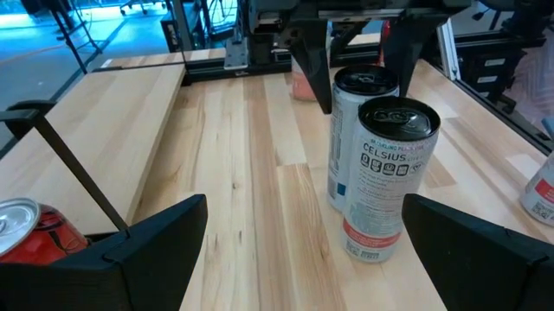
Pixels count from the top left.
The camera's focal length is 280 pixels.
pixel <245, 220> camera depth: 0.34 metres
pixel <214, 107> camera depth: 0.54 metres
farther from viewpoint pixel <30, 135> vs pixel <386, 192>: pixel <30, 135>
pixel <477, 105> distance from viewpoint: 0.54 metres
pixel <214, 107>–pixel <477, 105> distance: 0.51 metres
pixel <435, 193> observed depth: 0.37 metres
